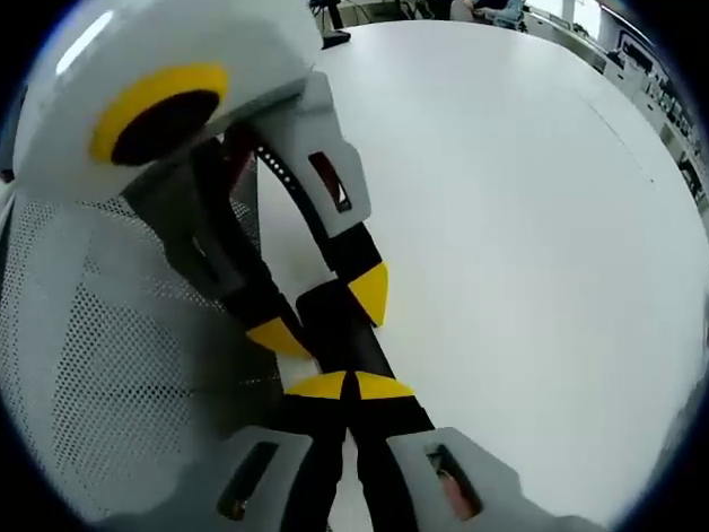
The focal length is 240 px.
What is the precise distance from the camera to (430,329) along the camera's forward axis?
0.461ft

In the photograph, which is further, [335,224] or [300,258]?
[300,258]

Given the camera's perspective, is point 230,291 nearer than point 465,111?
Yes

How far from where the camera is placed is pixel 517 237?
5.86 inches

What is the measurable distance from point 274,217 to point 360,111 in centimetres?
15.5

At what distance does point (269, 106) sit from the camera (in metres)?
0.057

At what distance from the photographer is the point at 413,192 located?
17.5 centimetres

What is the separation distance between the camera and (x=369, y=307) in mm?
119

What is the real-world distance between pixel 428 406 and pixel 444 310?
0.062 m

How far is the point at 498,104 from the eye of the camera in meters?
0.204

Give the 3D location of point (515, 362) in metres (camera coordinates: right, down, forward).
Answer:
(0.106, 0.063, 0.121)

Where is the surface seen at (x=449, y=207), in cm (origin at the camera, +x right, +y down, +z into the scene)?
(7.2, -4.4, 16.6)

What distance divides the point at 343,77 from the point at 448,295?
0.319m

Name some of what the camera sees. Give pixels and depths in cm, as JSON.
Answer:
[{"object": "remote", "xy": [340, 330], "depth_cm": 13.4}]

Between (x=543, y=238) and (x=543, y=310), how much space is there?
5.7 centimetres

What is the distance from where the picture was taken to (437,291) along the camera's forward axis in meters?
0.148

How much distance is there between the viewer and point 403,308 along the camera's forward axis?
0.148m

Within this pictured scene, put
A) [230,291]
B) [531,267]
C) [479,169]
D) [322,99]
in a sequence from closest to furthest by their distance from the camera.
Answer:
1. [322,99]
2. [230,291]
3. [531,267]
4. [479,169]
